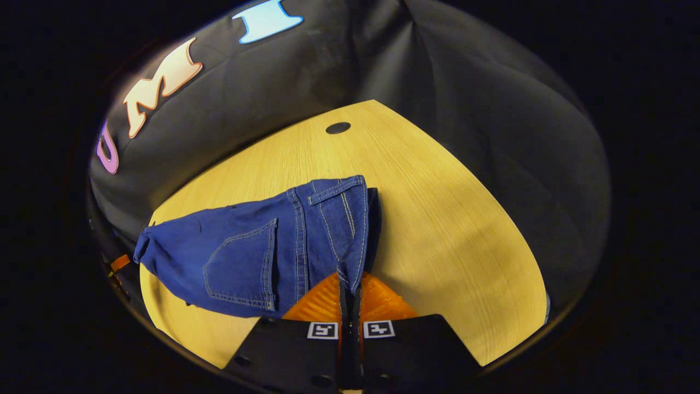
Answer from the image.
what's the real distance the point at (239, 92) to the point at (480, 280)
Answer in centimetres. ~58.3 cm.
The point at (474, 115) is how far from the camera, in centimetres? ~29.6 cm.
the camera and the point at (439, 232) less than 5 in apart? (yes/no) No.
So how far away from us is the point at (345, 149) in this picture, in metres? ~0.288 m.
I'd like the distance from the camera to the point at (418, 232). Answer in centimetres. ~17.1 cm.
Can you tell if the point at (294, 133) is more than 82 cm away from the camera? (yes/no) No.
